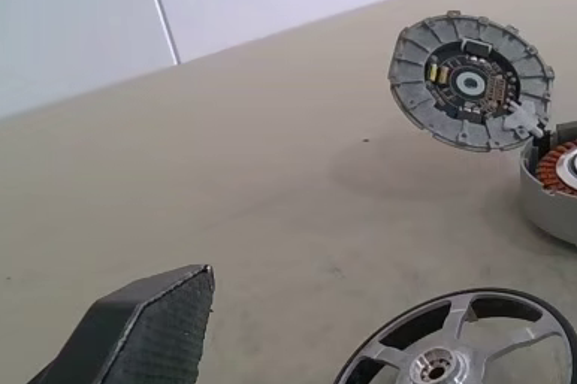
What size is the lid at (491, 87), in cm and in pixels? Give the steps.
True size ~ 8.4 cm
Endpoints: (392, 62), (549, 102)
Size in the image = sqrt((549 - 392)**2 + (102 - 62)**2) = 162 px
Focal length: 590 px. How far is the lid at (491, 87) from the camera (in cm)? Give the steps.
Distance = focal length * true size / size in the image = 590 * 8.4 / 162 = 30.6 cm
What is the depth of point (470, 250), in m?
0.265
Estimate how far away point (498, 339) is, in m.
0.172
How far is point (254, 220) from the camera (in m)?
0.327
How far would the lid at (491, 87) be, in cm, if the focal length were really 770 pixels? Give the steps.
Distance = focal length * true size / size in the image = 770 * 8.4 / 162 = 39.9 cm
